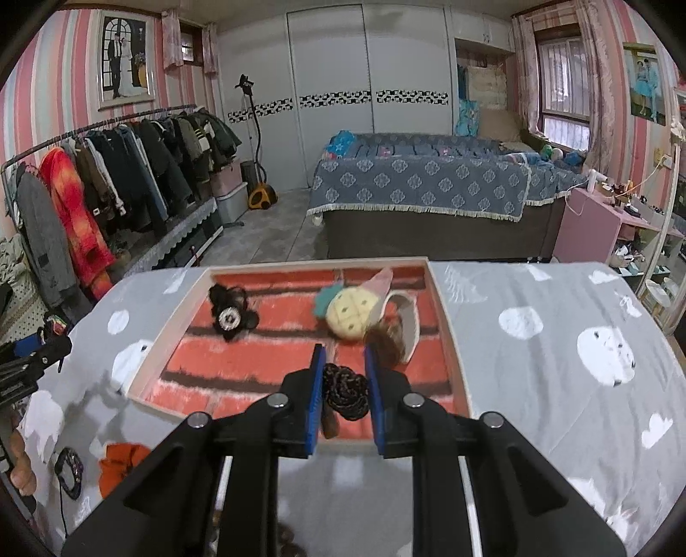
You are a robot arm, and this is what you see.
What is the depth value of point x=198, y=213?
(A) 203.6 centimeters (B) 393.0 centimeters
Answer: (A)
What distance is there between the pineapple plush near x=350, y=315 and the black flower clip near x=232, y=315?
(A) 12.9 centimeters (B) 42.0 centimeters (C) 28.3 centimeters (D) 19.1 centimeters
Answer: (A)
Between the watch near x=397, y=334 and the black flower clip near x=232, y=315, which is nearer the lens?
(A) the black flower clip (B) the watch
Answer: (B)
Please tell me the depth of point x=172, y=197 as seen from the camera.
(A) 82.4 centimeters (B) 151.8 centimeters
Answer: (B)
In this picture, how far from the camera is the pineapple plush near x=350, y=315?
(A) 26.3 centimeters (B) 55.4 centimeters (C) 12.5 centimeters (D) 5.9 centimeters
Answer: (A)
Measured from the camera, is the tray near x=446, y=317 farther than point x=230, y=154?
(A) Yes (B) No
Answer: (B)
